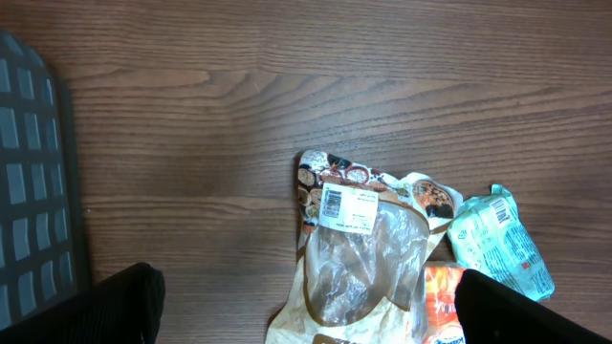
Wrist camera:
- Not the length, the width: how wide is the white barcode label located at x=349, y=204?
[A] 9 centimetres [B] 5 centimetres
- B
- What's the camera's distance to the snack bag located at x=493, y=247?
[A] 17 centimetres [B] 31 centimetres
- B
- What's the range from the camera to the white barcode label located at x=349, y=204?
[A] 27 centimetres [B] 13 centimetres
- A
